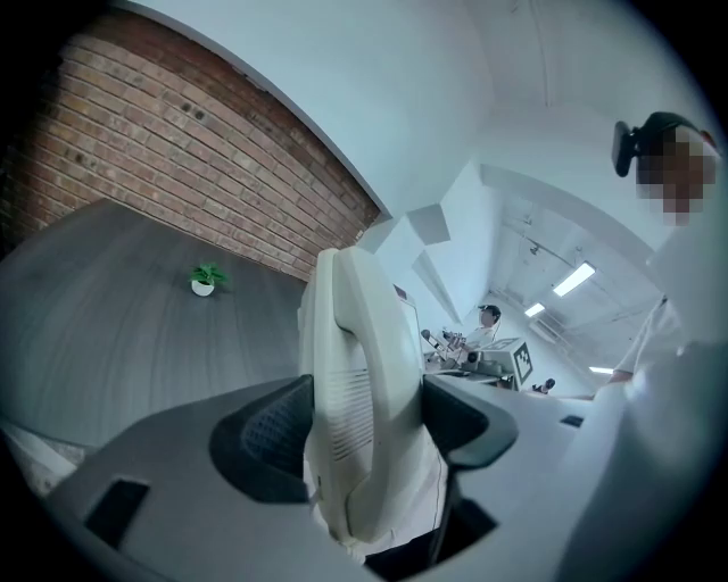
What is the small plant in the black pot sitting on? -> The pot is white; it's on a dark grey wood-grain surface.
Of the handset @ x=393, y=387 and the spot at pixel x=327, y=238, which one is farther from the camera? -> I'd go with the spot at pixel x=327, y=238.
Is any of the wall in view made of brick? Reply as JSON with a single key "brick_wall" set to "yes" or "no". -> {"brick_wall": "yes"}
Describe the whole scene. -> In a fisheye view, a gripper with dark fingers holds a cream plastic object with a long curved handle and a ribbed panel. To the left are a dark grey wood-grain surface with a small potted plant and a brick wall. To the right is a bright white room with ceiling lights, a person close by wearing a dark head-mounted device, and another person farther back near some equipment.
